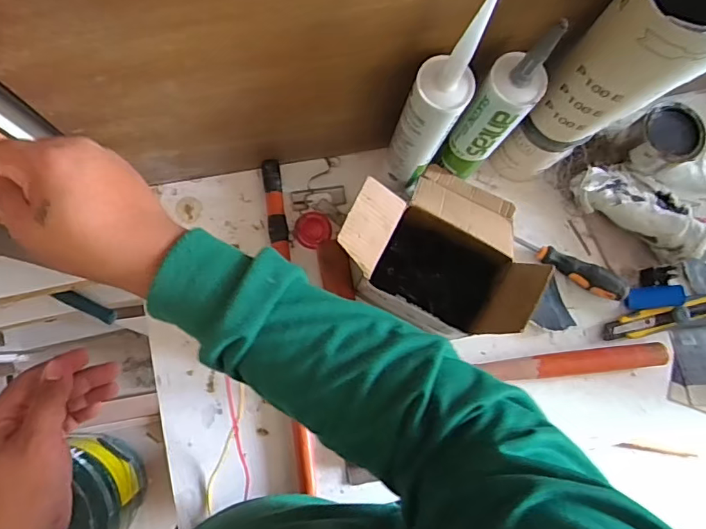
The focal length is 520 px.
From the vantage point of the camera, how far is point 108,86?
391 mm

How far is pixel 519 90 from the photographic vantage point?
16.85 inches

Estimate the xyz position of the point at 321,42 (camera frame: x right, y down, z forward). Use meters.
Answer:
(-0.024, -0.169, 0.393)

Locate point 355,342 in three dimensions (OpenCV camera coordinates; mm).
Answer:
(2, 49, 324)

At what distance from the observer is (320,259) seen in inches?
23.54

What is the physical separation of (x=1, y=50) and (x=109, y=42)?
0.208 feet

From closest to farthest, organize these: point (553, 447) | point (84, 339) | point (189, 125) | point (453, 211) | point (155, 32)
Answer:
point (553, 447)
point (155, 32)
point (189, 125)
point (453, 211)
point (84, 339)

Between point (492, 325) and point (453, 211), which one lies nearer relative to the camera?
point (492, 325)

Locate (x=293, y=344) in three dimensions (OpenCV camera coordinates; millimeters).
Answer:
(-37, 50, 320)

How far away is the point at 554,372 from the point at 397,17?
0.449 m

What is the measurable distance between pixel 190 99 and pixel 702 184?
62.7cm

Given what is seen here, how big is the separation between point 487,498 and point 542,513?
2.8 centimetres

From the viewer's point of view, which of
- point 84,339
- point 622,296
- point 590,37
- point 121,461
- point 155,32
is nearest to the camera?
point 155,32

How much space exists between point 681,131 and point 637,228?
12.0 cm

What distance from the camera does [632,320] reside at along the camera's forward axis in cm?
60.9

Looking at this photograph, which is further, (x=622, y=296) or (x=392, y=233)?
(x=622, y=296)

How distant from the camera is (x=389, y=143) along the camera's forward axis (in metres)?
0.565

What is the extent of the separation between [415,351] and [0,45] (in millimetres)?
321

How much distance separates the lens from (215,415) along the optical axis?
558 millimetres

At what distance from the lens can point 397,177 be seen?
23.13 inches

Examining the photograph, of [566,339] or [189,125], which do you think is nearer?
[189,125]

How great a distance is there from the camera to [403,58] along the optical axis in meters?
0.438

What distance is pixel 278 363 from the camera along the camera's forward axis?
1.064ft
